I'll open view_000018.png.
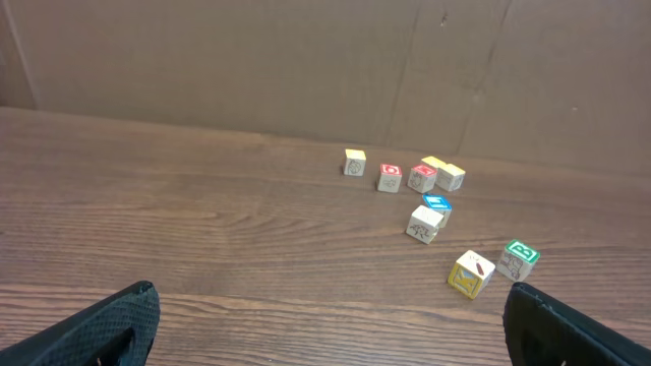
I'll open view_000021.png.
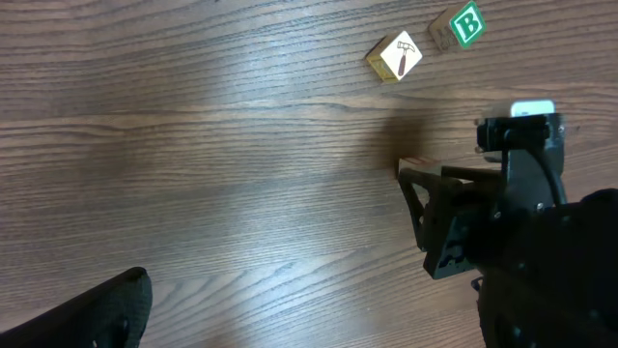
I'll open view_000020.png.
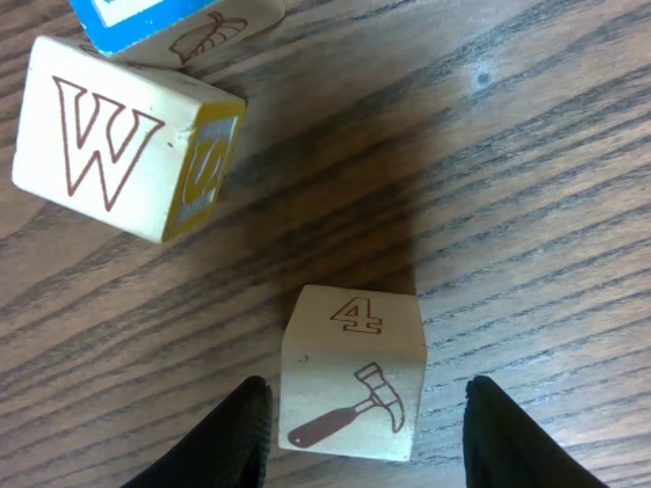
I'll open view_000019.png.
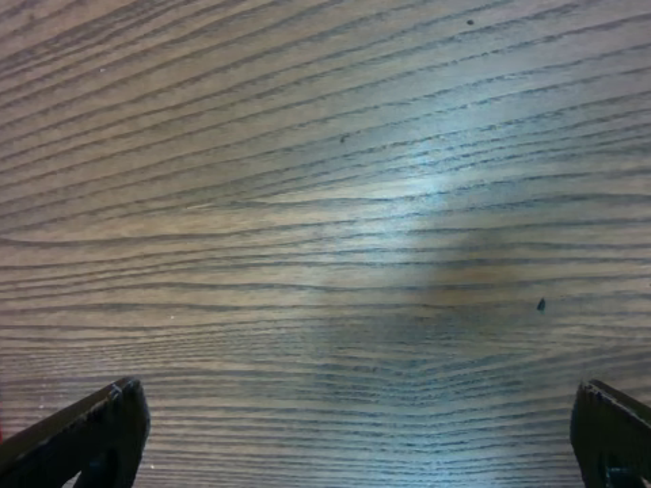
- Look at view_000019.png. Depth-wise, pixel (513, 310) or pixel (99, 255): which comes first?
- Pixel (513, 310).
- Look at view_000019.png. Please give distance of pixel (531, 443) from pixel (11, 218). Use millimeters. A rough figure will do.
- Roughly 259 mm.
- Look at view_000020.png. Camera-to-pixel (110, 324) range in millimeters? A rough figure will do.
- Roughly 131 mm.
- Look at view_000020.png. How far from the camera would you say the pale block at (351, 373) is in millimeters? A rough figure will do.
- Roughly 90 mm from the viewpoint.
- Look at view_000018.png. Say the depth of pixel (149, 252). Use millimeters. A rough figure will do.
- Somewhere near 323 mm.
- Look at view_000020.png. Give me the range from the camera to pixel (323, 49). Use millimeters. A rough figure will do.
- It's 101 mm away.
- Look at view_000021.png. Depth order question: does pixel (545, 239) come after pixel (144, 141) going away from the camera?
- No.
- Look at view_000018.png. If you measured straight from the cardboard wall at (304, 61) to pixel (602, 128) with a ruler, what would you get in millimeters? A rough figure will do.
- Around 584 mm, point to point.
